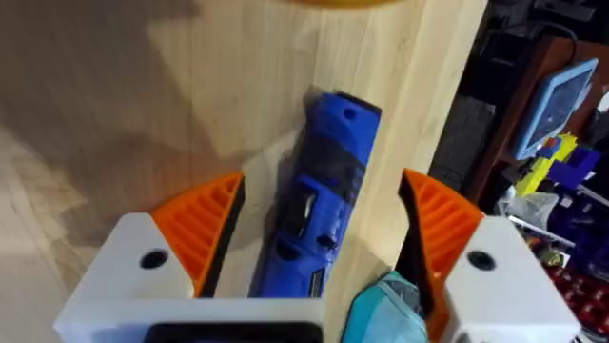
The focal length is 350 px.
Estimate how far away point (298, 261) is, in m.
0.207
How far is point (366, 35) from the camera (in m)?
0.208
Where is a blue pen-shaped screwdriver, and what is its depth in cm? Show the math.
Pixel: (319, 206)
Edge pixels: (289, 191), (352, 209)
Size in the image = √((352 - 289)² + (209 - 191)²) = 66 px
Physical size ≈ 4.0 cm
Distance from the camera = focal length × physical size / size in the image = 350 × 4.0 / 66 = 21.2 cm
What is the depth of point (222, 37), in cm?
15.1
